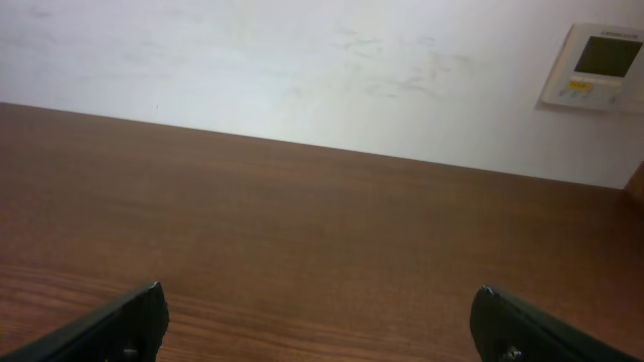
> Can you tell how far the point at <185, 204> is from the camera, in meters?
Approx. 0.421 m.
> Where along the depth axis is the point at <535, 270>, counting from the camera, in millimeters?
Approx. 387 mm.
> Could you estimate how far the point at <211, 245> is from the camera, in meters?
Approx. 0.361 m.
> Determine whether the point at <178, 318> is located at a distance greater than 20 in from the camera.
No.
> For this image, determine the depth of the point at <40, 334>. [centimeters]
Approx. 25.1 cm.
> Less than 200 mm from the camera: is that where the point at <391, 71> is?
No.
